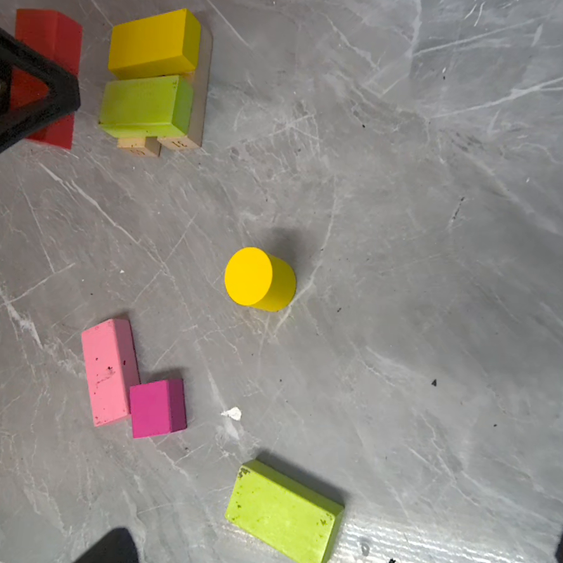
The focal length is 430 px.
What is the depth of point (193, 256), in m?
0.282
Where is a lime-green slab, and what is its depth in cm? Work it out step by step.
Pixel: (284, 513)
Edge pixels: (234, 488), (333, 541)
Span in pixels = sqrt((333 - 234)^2 + (541 - 488)^2) = 112 px
Physical span ≈ 6.1 cm
Distance = focal length * physical span / span in pixels = 430 * 6.1 / 112 = 23.4 cm
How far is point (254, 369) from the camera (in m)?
0.258
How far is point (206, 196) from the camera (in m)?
0.283
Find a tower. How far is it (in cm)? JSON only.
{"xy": [145, 104], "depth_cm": 26.9}
